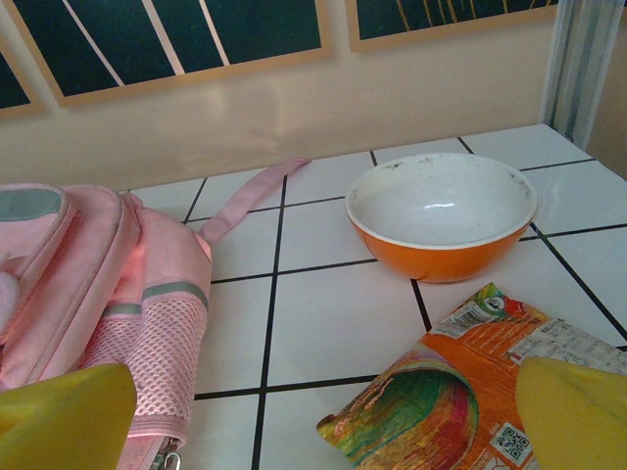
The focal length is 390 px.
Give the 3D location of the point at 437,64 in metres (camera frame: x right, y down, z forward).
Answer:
(0.141, -0.198, 0.435)

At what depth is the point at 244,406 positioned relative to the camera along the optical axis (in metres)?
0.21

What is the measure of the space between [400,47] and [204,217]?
0.929 feet

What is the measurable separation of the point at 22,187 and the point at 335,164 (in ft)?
0.95

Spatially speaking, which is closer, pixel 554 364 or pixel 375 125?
pixel 554 364

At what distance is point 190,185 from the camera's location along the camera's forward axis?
45.9 cm

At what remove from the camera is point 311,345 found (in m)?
0.24

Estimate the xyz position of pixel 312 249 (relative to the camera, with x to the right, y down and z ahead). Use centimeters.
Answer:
(-0.1, 0.8, 31.8)

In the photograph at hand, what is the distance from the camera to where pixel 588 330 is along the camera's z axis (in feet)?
0.70

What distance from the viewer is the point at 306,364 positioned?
22.7 cm

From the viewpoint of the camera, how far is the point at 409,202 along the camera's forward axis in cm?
29.7

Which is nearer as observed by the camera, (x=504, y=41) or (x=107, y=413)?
(x=107, y=413)

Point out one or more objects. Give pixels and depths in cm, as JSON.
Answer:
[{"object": "orange bowl", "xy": [441, 220], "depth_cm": 28.6}, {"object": "colourful snack packet", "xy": [431, 392], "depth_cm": 16.7}]

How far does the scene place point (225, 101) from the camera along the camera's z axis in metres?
0.46

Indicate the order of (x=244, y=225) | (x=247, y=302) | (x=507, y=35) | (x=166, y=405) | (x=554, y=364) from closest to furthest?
(x=554, y=364), (x=166, y=405), (x=247, y=302), (x=244, y=225), (x=507, y=35)

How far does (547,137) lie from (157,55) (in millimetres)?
434

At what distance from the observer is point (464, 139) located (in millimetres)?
434

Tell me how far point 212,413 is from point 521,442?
151mm
